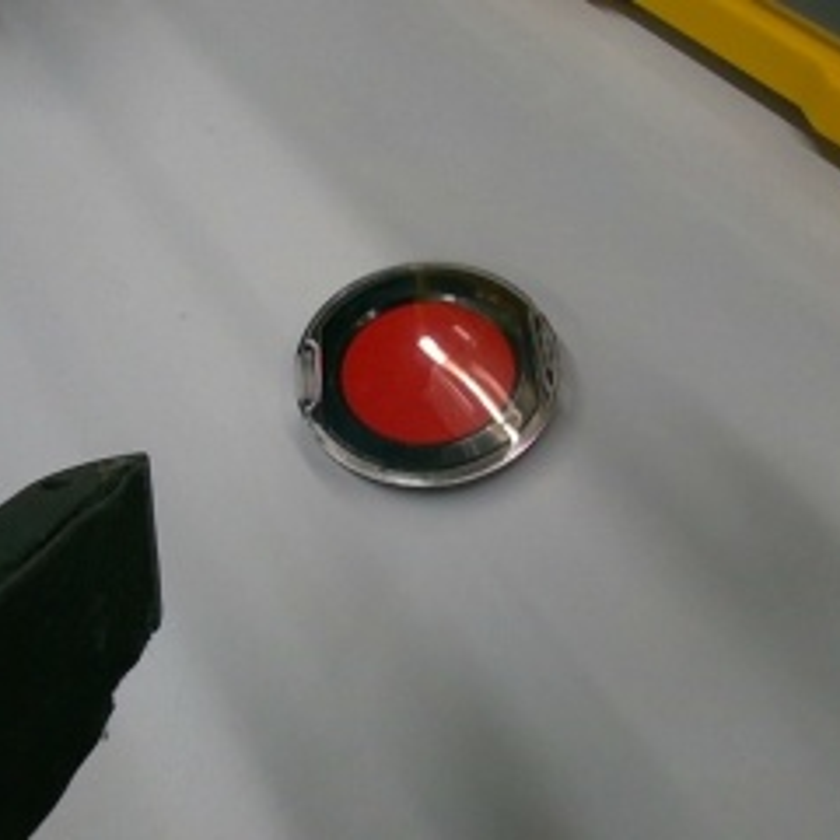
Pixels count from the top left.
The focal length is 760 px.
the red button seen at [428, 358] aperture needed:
4.0 centimetres
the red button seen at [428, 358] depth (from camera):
18.0 centimetres
